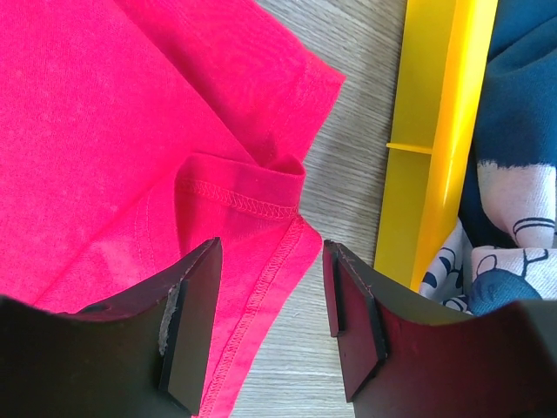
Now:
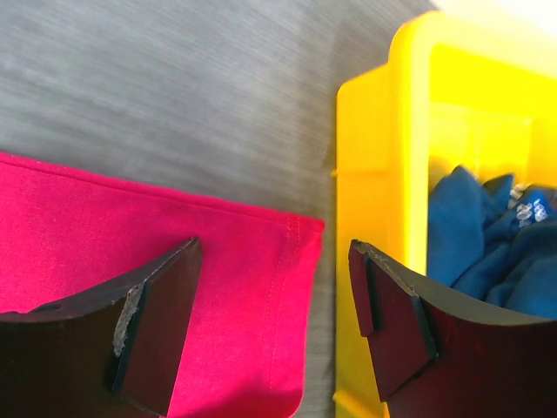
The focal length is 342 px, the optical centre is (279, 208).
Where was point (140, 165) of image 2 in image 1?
out of view
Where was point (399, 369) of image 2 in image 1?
on the gripper
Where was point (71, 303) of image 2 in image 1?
on the gripper
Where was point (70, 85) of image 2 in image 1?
out of view
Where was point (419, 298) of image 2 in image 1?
on the gripper
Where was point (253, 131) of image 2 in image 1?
out of view
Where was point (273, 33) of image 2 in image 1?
out of view
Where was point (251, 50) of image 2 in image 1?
out of view
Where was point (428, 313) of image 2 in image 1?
on the gripper
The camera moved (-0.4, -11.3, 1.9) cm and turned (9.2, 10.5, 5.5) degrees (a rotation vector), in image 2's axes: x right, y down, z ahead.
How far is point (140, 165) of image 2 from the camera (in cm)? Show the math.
In image 1: out of view, so can't triangulate
Estimated depth: about 14.0 cm
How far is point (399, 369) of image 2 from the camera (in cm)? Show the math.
In image 1: it moves with the camera, so can't triangulate
Estimated depth: about 9.4 cm
